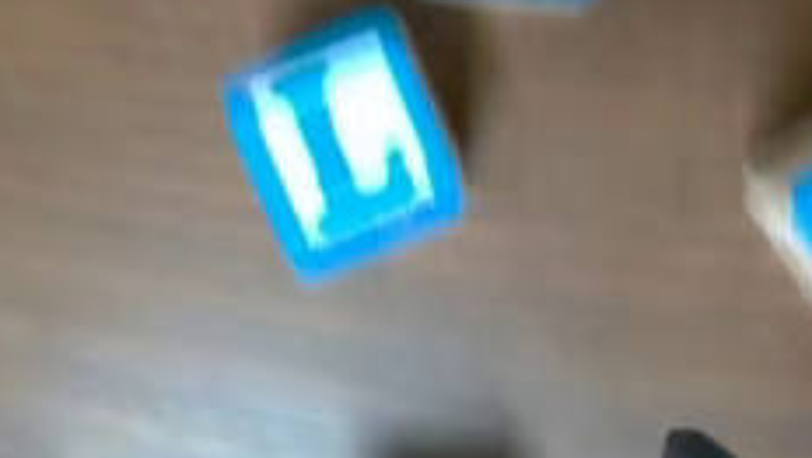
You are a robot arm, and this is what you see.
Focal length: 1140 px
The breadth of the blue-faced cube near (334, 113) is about 3.1 centimetres.
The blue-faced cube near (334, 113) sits 17.8 centimetres from the camera.
